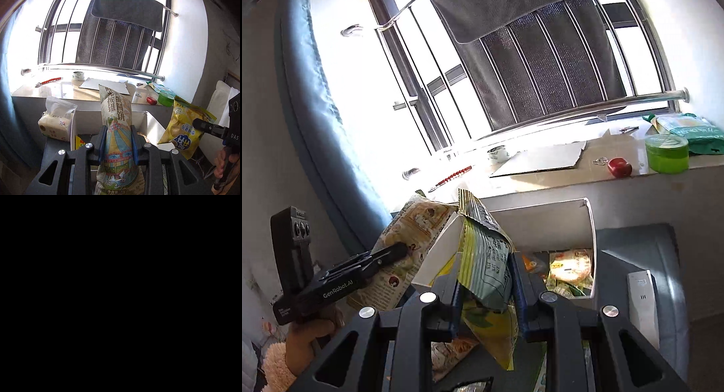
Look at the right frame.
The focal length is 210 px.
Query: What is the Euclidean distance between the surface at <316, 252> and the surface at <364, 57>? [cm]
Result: About 98.6 cm, straight-line.
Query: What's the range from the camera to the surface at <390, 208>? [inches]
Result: 30.1 in.
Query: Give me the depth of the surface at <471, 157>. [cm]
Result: Maybe 100.5 cm.
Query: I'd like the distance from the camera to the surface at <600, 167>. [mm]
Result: Its depth is about 396 mm.
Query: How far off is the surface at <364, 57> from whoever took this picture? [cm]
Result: About 70.4 cm.
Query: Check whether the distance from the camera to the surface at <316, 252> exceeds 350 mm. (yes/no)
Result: yes
